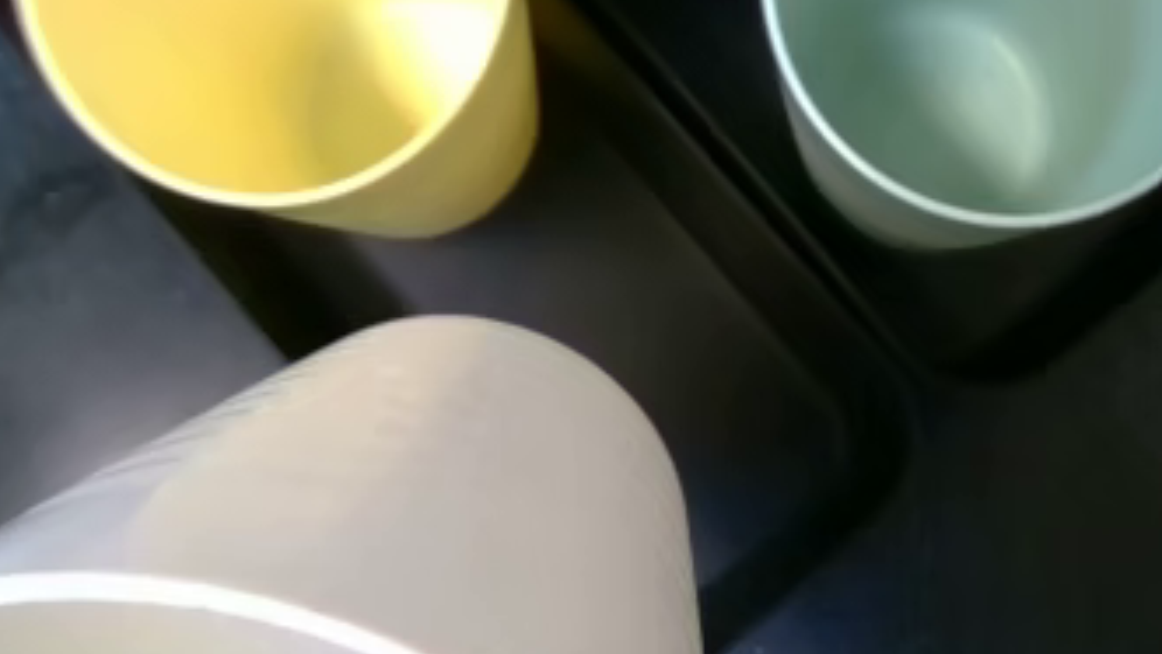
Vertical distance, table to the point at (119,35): 7 centimeters
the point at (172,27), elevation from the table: 6 centimeters
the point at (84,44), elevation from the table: 8 centimeters
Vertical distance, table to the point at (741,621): 0 centimeters
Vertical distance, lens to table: 25 centimeters
